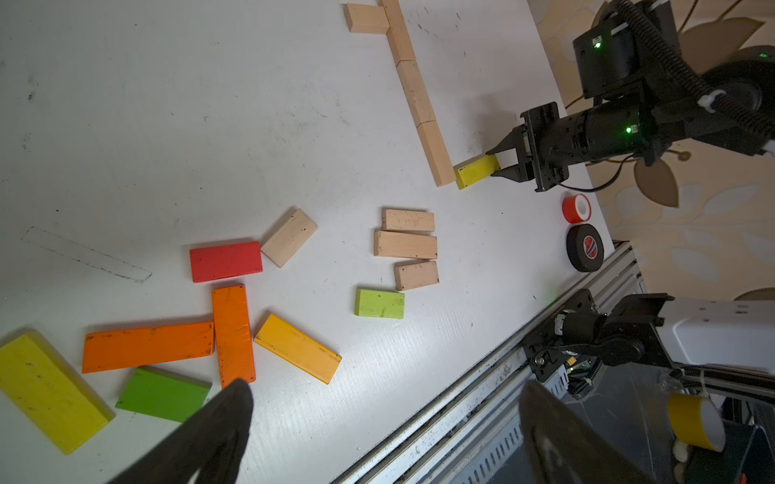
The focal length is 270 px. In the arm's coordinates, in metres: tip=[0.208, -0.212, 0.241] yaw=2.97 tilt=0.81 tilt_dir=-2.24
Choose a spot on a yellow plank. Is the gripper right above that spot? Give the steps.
Yellow plank: pixel (278, 336)
Going straight down, the gripper lands at: (295, 336)
Offset right in the picture ≈ -0.016 m
Offset up in the picture ≈ 0.000 m
Picture right, in the arm's axes = (cos(yaw), sin(yaw)) = (cos(2.97), sin(2.97)) = (-0.985, 0.171)
Picture up, in the arm's axes = (-sin(yaw), cos(yaw)) = (-0.171, -0.985)
Move = offset right × picture right + offset up × picture up = -0.016 × (-0.985, 0.171) + 0.000 × (-0.171, -0.985) = (0.016, -0.003) m
Goal = tip + move = (0.208, -0.212) + (0.016, -0.003) = (0.224, -0.215) m
Length of the move = √(0.016² + (-0.003)²) = 0.016 m
Lined up (within 0.02 m)? 0.016 < 0.02, so yes
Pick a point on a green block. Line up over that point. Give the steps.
Green block: pixel (160, 394)
Going straight down, the gripper lands at: (295, 336)
Offset right in the picture ≈ -0.108 m
Offset up in the picture ≈ -0.039 m
Picture right, in the arm's axes = (cos(yaw), sin(yaw)) = (cos(2.97), sin(2.97)) = (-0.985, 0.171)
Picture up, in the arm's axes = (-sin(yaw), cos(yaw)) = (-0.171, -0.985)
Move = offset right × picture right + offset up × picture up = -0.108 × (-0.985, 0.171) + (-0.039) × (-0.171, -0.985) = (0.113, 0.020) m
Goal = tip + move = (0.208, -0.212) + (0.113, 0.020) = (0.321, -0.192) m
Length of the move = √(0.113² + 0.020²) = 0.115 m
Lined up before moving (within 0.02 m)? 0.115 ≥ 0.02, so no
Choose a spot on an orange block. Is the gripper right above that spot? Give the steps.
Orange block: pixel (230, 299)
Going straight down, the gripper lands at: (295, 336)
Offset right in the picture ≈ -0.063 m
Offset up in the picture ≈ 0.035 m
Picture right, in the arm's axes = (cos(yaw), sin(yaw)) = (cos(2.97), sin(2.97)) = (-0.985, 0.171)
Picture up, in the arm's axes = (-sin(yaw), cos(yaw)) = (-0.171, -0.985)
Move = offset right × picture right + offset up × picture up = -0.063 × (-0.985, 0.171) + 0.035 × (-0.171, -0.985) = (0.056, -0.045) m
Goal = tip + move = (0.208, -0.212) + (0.056, -0.045) = (0.264, -0.257) m
Length of the move = √(0.056² + (-0.045)²) = 0.072 m
Lined up (within 0.02 m)? 0.072 ≥ 0.02, so no
